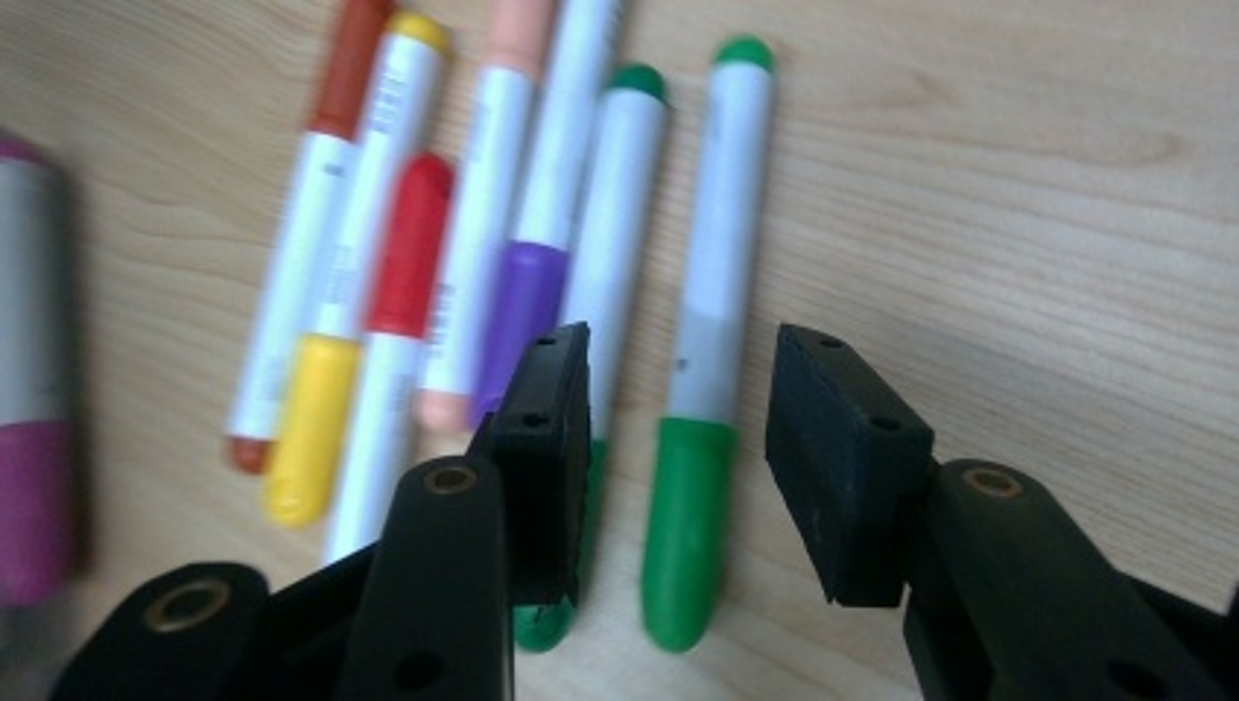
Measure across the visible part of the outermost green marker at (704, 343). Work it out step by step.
Physical size ≈ 1.4 cm
Edges: (675, 340), (739, 347)
Size in the image = √((739 - 675)² + (347 - 340)²) = 64 px
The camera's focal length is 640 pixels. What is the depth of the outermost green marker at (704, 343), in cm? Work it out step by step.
Distance = focal length × physical size / size in the image = 640 × 1.4 / 64 = 14.0 cm
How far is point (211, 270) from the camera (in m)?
0.187
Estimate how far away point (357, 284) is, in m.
0.158
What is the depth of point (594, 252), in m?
0.145
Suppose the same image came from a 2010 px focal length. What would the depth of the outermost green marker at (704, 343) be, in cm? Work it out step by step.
Distance = focal length × physical size / size in the image = 2010 × 1.4 / 64 = 44.0 cm
